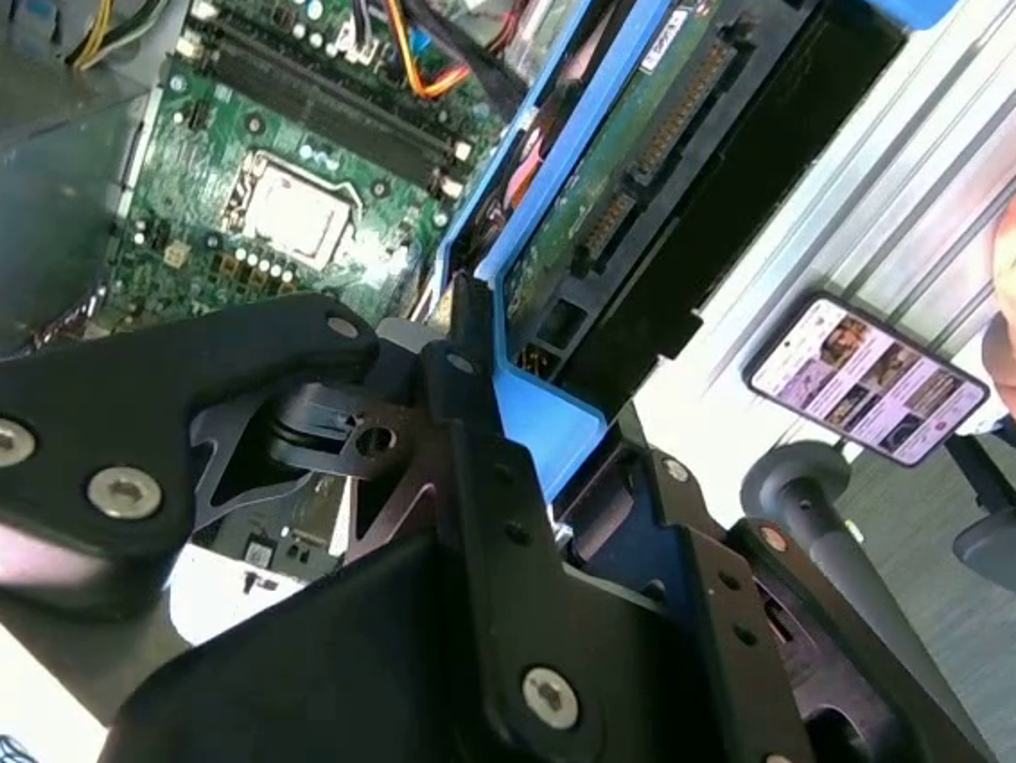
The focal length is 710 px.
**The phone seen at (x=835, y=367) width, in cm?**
roughly 8.1 cm

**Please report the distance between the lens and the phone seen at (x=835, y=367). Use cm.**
47.1 cm or so.

